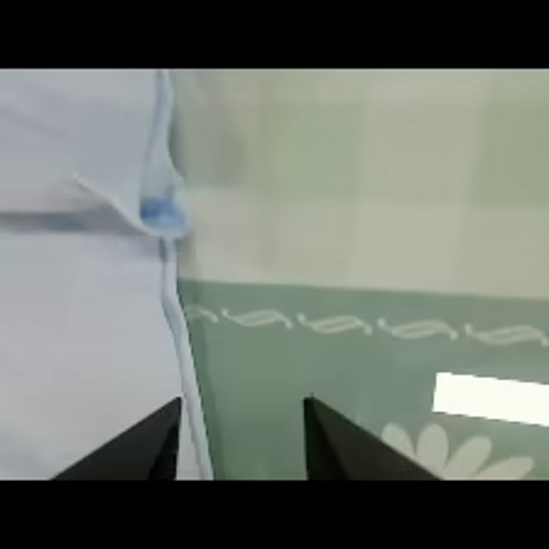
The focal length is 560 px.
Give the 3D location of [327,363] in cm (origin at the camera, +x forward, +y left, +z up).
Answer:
(26.4, -4.2, -2.7)

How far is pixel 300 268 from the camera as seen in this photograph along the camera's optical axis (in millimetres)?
243

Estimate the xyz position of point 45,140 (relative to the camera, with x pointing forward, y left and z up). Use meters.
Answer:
(0.241, 0.082, 0.071)

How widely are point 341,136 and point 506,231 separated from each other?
73mm

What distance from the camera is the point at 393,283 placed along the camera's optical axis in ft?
0.775

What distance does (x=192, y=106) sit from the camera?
21.9 cm

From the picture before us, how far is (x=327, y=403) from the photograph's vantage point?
0.904 feet

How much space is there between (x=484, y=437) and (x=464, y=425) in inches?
0.44

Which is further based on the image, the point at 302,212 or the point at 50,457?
the point at 50,457

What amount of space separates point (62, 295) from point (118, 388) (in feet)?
0.197

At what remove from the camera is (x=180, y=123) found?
0.732 feet

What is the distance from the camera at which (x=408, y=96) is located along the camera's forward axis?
200 millimetres

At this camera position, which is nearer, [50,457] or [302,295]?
[302,295]

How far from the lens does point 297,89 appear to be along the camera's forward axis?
0.206 metres

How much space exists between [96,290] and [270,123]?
4.72 inches

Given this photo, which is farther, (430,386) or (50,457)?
(50,457)

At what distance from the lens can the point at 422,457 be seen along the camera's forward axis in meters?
0.277

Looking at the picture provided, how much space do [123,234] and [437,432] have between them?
0.572ft

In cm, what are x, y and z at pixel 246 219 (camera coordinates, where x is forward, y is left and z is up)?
(23.7, -0.4, 3.7)

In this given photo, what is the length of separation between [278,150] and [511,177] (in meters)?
0.086

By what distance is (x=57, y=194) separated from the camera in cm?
25.4
